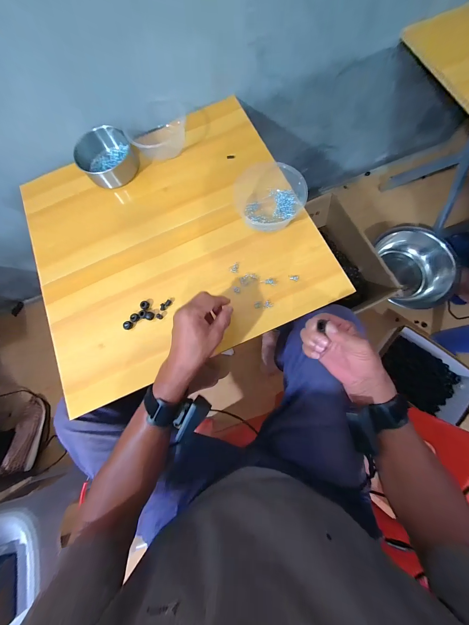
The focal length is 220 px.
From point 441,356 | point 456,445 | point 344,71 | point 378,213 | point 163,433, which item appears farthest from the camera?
point 378,213

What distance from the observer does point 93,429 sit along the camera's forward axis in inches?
16.82

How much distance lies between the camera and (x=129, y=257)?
469 millimetres

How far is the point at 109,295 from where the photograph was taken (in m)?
0.442

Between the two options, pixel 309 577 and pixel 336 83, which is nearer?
pixel 309 577

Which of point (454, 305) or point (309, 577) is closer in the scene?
point (309, 577)

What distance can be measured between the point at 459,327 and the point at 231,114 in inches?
40.21

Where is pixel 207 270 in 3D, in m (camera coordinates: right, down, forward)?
(-0.056, -0.086, 0.449)

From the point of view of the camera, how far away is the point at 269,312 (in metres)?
0.424

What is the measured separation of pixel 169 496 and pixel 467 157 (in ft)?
3.788

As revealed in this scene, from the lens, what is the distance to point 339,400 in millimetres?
360

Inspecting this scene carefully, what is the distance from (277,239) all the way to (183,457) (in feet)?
1.567

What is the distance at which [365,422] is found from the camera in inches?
11.83

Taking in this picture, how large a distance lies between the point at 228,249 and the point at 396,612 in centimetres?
49.0

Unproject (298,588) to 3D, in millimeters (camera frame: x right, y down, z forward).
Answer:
(57, 246, 197)

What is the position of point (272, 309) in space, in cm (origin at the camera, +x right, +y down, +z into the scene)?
(7.2, -0.5, 42.5)

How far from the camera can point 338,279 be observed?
0.423m

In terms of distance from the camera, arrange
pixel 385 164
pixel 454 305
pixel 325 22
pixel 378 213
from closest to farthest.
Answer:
pixel 325 22, pixel 454 305, pixel 385 164, pixel 378 213

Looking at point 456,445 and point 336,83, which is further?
point 336,83

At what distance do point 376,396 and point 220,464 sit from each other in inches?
12.80

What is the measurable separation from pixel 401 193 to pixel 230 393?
44.82 inches

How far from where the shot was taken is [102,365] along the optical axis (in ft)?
1.398

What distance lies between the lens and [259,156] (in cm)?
50.3
